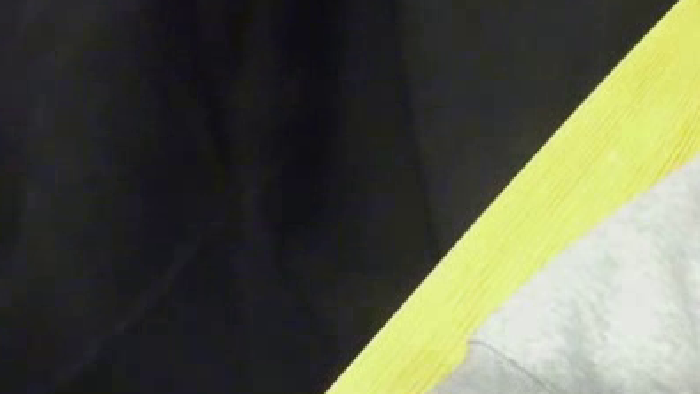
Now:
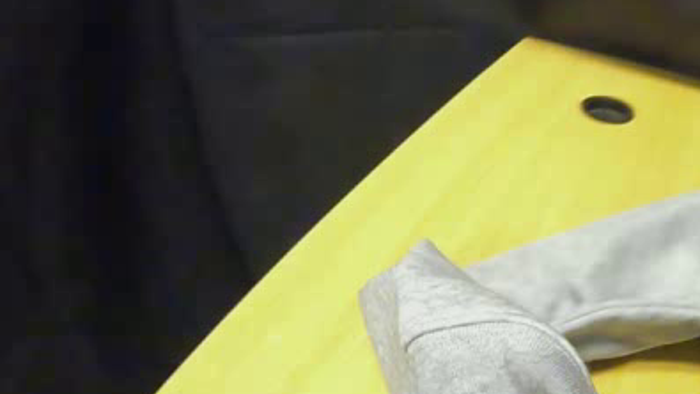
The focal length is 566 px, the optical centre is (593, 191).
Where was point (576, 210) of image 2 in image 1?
out of view
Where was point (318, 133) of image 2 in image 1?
[526, 34]
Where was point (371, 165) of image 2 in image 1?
[575, 71]
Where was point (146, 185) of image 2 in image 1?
[338, 75]
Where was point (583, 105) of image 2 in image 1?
out of view
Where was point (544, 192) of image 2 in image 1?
out of view
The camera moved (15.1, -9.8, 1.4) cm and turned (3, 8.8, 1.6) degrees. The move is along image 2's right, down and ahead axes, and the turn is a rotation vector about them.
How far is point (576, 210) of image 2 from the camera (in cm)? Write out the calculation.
Match in image 1: out of view, so can't triangulate
Estimated depth: about 41.2 cm
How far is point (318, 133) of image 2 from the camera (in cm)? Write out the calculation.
Match in image 1: (526, 34)
Lens distortion: too large to triangulate
Estimated depth: about 64.0 cm
